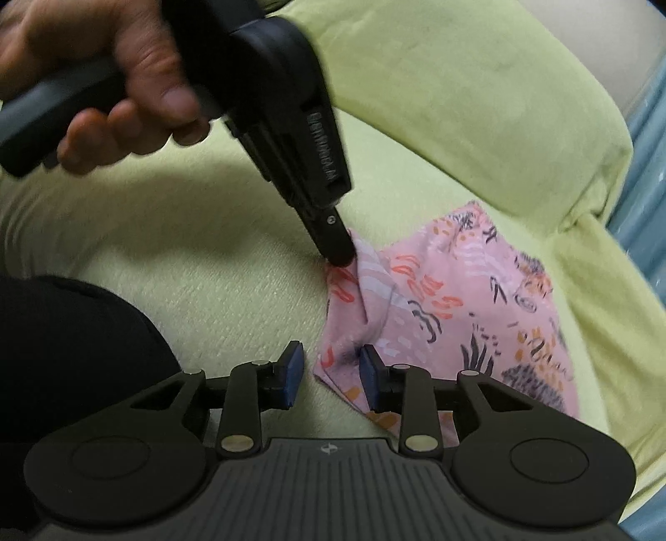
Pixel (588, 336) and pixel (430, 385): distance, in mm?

568 mm

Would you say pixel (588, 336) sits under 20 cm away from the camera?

no

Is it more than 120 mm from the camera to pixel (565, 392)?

yes

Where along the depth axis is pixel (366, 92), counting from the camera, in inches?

Looks like 19.9 in.

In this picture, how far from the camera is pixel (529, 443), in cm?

Approximately 5.0 cm.

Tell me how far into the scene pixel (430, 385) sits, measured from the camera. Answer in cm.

I'd estimate 8.4 cm.

